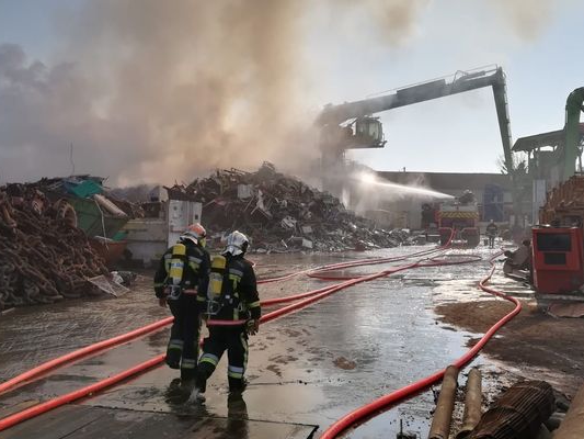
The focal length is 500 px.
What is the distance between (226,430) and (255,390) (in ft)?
3.09

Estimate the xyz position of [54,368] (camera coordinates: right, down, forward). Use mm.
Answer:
(-2410, 1506, 5092)

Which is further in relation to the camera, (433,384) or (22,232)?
(22,232)

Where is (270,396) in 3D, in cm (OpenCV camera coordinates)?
(-19, 151, 427)

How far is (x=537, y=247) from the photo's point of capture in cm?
929

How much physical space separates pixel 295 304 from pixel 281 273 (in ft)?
16.8

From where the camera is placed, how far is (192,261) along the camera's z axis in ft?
15.2

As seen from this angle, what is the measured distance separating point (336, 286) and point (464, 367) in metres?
5.61

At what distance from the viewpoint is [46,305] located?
8.52m

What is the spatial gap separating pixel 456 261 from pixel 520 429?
14229 millimetres

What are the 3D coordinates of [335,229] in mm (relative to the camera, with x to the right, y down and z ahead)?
(2327, 552, 26442)

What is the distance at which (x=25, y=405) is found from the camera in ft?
13.3

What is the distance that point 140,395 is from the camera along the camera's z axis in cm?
434

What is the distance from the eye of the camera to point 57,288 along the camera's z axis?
9.11 m

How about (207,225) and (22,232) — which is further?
(207,225)

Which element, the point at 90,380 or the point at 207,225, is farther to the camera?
the point at 207,225

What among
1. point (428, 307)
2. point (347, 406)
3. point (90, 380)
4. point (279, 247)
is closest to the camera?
point (347, 406)

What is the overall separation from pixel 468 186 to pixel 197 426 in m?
56.8

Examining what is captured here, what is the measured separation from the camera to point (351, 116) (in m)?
38.3

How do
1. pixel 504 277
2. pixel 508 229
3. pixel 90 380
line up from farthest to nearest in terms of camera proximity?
pixel 508 229
pixel 504 277
pixel 90 380

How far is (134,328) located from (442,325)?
14.0 feet

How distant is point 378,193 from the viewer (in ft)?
149

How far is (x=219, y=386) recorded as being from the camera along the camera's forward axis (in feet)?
15.0
